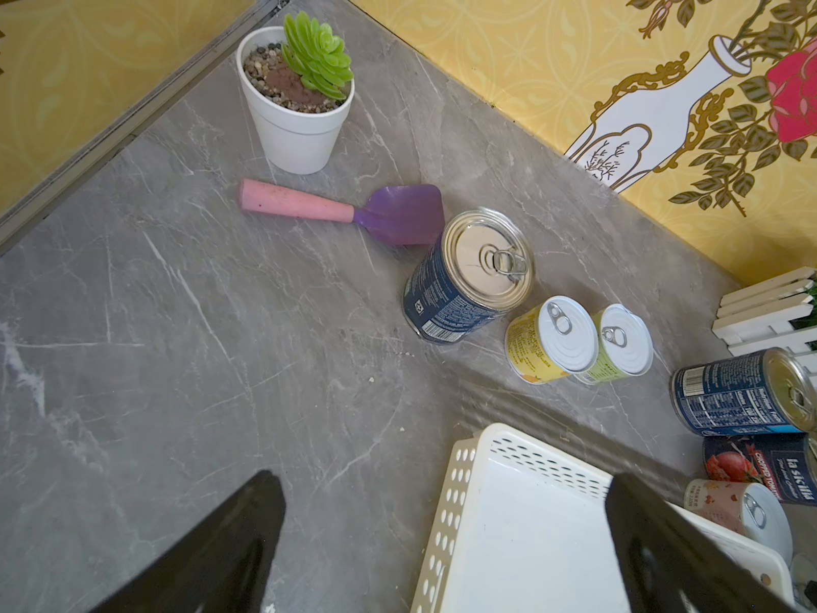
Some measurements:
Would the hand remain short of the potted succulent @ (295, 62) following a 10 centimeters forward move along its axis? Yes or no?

yes

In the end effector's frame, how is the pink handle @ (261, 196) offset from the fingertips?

left by 15.6 centimeters; up by 2.6 centimeters; forward by 24.2 centimeters

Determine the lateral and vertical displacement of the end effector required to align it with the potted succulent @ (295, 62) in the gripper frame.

left by 11.2 centimeters; up by 12.1 centimeters

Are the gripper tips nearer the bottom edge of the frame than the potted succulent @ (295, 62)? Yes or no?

yes

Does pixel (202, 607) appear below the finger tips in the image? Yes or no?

yes

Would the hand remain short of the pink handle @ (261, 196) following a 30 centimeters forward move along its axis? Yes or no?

no

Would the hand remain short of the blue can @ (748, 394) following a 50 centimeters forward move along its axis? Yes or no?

no

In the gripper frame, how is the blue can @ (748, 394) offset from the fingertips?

right by 34.3 centimeters; down by 17.3 centimeters; forward by 22.9 centimeters

